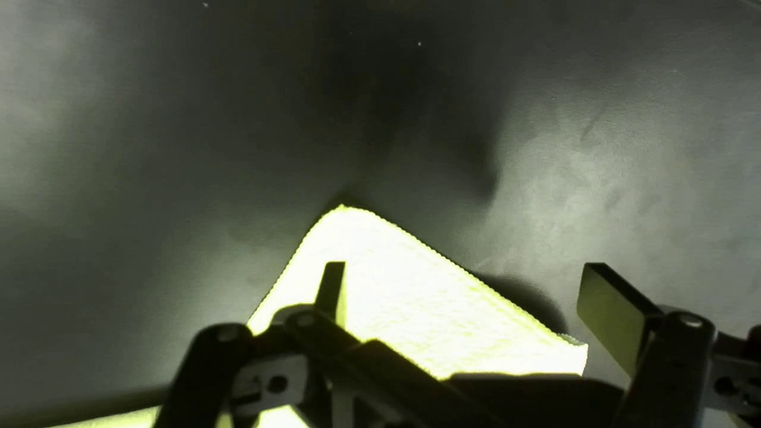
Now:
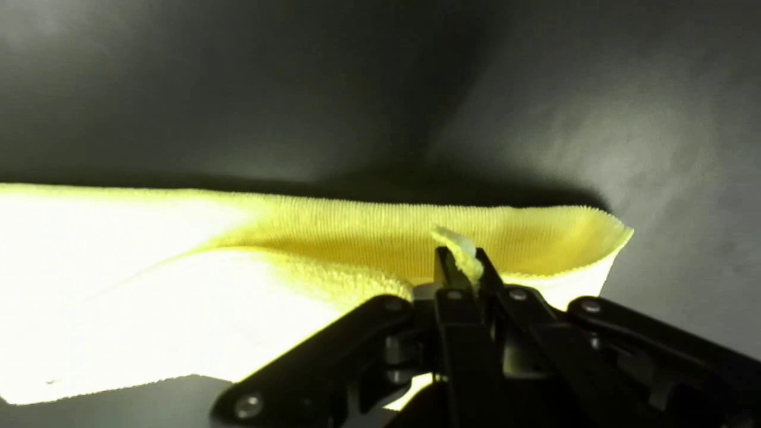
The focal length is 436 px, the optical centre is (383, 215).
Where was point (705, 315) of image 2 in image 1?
hidden
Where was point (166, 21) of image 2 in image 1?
[127, 269]
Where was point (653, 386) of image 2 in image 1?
on the gripper
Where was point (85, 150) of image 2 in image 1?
[73, 385]
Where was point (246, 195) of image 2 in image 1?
hidden
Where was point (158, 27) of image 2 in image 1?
[121, 275]
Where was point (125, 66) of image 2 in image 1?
[97, 312]
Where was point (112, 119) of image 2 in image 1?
[94, 355]
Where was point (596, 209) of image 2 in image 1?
[556, 333]
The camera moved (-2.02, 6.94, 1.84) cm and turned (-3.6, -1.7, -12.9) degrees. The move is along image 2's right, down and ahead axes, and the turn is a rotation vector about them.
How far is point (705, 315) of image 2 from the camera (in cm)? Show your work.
Match in image 1: hidden, so can't triangulate
Estimated depth ≈ 24.3 cm
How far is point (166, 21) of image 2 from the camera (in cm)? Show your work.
Match in image 1: (127, 269)
Lens distortion: small
With the camera's turn undone = (127, 269) rotated by (3.6, 1.7, 12.9) degrees = (142, 185)
Shift in y = 185 - 21 = 164 px
Pixels from centre = 185 - 215 = -30 px
Depth = (focal length × move down - pixels from centre × move ahead) / shift = (436 × 6.94 - (-30) × 1.84) / 164 = (3025.84 - (-55.2)) / 164 = 3081.04 / 164 = 18.8 cm
